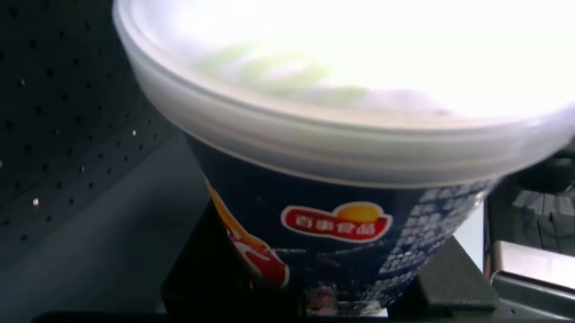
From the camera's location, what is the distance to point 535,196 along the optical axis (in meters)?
0.437

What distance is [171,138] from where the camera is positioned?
1.327 ft

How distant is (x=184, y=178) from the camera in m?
0.353

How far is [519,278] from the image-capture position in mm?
357

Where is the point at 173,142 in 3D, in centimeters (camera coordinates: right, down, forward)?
(-15.4, -3.2, 39.8)

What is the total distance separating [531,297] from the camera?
0.356 m

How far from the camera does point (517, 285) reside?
0.357 metres

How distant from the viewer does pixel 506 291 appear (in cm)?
36.3

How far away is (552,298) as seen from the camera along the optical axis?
0.349 metres

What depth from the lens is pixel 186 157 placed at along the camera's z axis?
1.239 feet
